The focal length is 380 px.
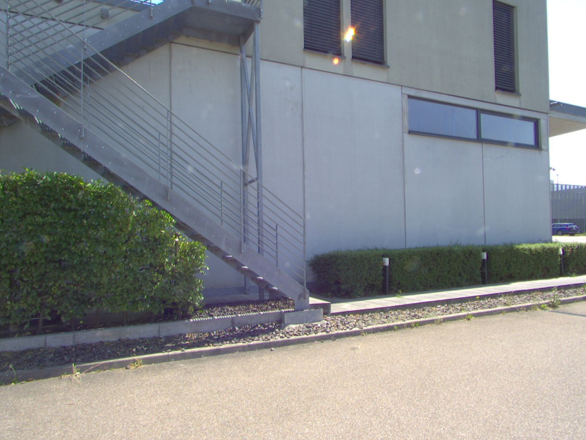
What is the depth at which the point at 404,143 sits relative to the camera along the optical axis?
980 centimetres

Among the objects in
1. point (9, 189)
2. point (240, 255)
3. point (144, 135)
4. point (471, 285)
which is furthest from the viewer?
point (471, 285)

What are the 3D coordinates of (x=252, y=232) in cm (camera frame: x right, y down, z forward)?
(-72, 22, 665)

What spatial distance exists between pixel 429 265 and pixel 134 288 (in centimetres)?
618

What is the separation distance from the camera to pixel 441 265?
8516 millimetres

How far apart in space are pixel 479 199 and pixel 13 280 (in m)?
10.9

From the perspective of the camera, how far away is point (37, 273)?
4.27m

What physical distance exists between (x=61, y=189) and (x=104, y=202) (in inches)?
18.8

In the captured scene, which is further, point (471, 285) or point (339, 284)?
point (471, 285)

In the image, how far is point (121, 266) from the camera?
4.69 m

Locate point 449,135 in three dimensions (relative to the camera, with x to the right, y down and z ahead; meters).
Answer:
(4.25, -2.19, 10.64)

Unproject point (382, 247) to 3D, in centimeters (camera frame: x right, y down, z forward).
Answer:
(217, 64, 936)

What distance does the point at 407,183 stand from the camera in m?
9.79

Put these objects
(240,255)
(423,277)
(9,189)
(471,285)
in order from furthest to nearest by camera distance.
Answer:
(471,285) > (423,277) > (240,255) > (9,189)

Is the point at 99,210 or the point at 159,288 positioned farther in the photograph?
the point at 159,288

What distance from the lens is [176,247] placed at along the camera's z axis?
5252 millimetres

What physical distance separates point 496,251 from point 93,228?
8690 mm

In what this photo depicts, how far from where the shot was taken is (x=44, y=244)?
14.0 feet

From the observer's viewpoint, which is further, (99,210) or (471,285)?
(471,285)

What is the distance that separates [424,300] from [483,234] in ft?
15.9

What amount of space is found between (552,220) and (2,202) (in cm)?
1403

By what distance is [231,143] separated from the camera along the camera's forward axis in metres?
7.76

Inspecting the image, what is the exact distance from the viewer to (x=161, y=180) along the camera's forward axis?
19.3 feet
